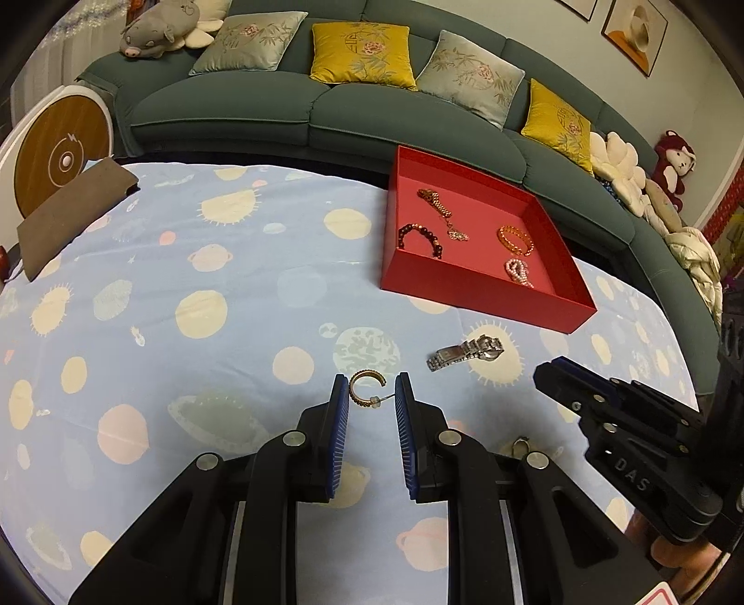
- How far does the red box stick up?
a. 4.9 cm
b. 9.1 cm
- a
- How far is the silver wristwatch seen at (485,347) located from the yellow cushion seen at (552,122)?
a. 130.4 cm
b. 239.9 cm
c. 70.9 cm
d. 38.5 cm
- a
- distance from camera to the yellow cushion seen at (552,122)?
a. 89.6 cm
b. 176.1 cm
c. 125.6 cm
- a
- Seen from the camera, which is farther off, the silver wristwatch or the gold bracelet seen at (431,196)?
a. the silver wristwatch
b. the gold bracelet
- b
